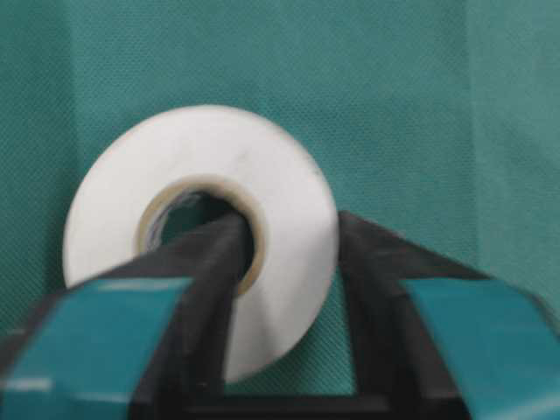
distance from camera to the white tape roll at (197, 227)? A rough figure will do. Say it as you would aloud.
One hundred fifty millimetres
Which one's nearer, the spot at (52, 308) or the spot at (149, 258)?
The spot at (52, 308)
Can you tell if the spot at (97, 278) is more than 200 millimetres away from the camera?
No
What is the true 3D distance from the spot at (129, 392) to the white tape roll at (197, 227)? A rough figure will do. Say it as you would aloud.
Sixty-five millimetres
